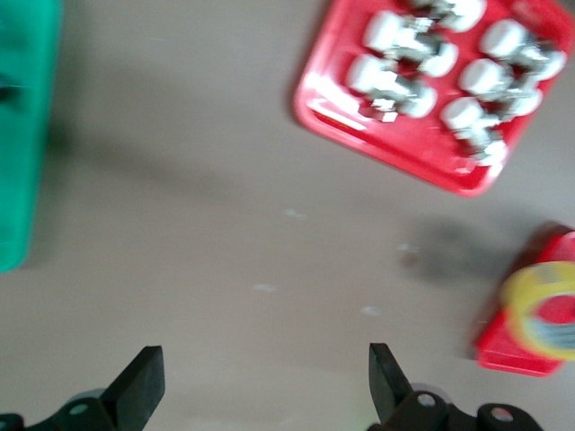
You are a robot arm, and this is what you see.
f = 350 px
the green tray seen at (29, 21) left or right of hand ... Left
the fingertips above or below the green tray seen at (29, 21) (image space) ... Below
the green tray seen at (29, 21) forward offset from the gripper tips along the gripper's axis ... 7.6 inches
